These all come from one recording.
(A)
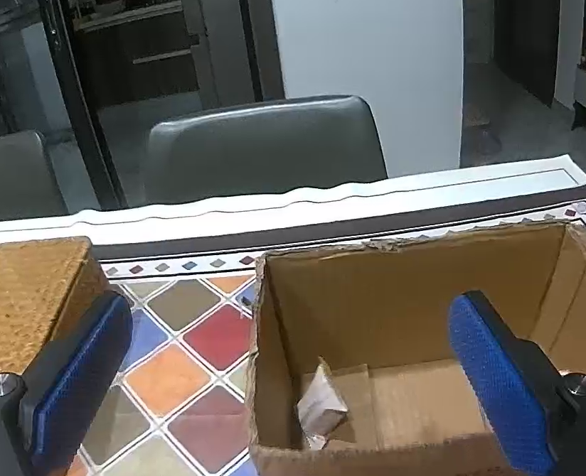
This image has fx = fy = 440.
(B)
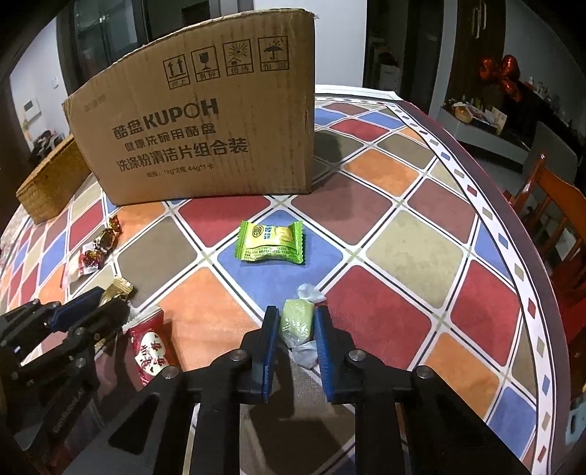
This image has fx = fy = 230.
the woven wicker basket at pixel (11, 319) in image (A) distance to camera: 0.346 m.
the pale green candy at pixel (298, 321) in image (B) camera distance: 0.119 m.
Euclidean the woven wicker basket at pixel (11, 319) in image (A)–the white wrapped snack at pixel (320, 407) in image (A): 0.288 m.
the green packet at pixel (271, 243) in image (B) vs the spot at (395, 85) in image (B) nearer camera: The green packet at pixel (271, 243) in image (B).
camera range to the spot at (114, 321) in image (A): 0.102 m.
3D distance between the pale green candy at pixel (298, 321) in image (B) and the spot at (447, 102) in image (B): 2.507 m.
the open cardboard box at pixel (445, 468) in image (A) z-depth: 0.196 m.
